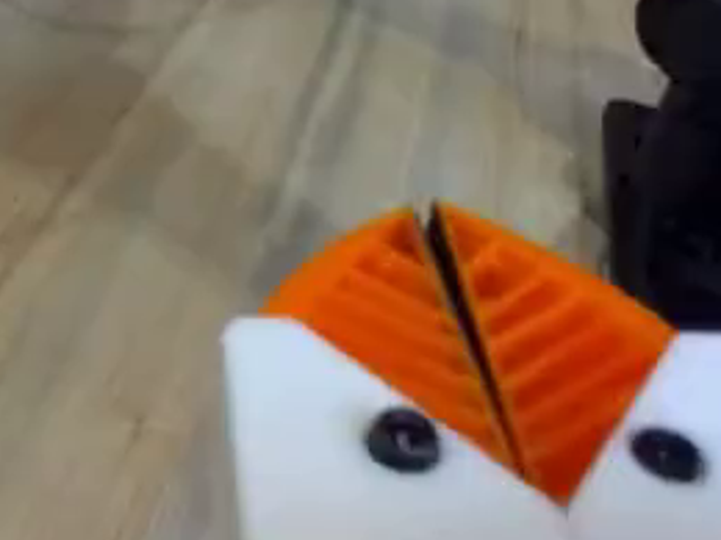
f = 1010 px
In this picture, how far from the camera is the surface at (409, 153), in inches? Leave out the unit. 20.9
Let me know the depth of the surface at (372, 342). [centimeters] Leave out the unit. 13.7
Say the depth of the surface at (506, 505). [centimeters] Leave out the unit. 11.2
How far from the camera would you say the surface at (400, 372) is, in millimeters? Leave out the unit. 133
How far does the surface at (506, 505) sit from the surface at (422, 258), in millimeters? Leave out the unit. 51
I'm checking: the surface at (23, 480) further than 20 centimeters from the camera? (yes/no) yes
